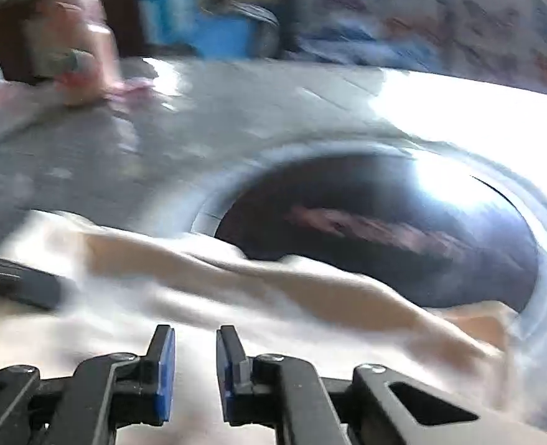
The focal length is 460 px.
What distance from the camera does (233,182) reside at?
37.1cm

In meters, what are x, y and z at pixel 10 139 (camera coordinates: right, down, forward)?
(-0.321, -0.104, 0.498)

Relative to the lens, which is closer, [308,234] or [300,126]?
[308,234]

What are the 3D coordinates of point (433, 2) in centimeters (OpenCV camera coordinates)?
(64.9, -83.2, 157.2)

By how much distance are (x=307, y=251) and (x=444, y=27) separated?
1.63m

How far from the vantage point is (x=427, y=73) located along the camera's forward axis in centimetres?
157.6

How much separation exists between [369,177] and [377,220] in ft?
0.20

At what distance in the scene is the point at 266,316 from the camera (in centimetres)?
22.2

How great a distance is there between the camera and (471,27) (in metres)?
1.52

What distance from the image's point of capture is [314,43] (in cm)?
171.5

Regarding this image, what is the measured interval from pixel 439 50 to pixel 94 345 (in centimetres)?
173.9

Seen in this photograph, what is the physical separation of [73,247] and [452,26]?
1721 mm

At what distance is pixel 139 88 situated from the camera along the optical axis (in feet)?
1.84

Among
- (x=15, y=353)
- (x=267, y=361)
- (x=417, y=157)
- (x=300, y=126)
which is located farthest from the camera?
(x=300, y=126)

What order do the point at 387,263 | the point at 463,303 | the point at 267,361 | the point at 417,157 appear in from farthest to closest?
1. the point at 417,157
2. the point at 387,263
3. the point at 463,303
4. the point at 267,361

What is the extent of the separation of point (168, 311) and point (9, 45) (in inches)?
131.65

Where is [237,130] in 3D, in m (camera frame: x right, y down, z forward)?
(-0.035, -0.092, 0.455)

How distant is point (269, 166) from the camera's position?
15.41 inches

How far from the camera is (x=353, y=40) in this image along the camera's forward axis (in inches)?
66.12

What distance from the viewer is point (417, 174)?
0.37 m

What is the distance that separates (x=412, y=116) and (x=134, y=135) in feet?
0.97

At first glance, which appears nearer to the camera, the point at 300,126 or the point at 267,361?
the point at 267,361

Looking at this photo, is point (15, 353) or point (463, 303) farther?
point (463, 303)
